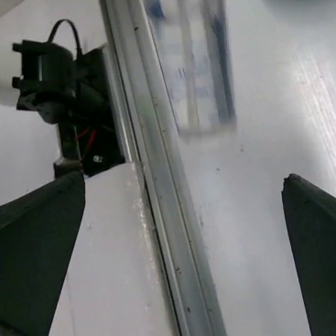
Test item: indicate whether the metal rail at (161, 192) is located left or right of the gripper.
left
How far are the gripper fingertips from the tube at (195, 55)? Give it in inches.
approx. 2.0 in
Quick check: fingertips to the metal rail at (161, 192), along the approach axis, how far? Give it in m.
approx. 0.168 m
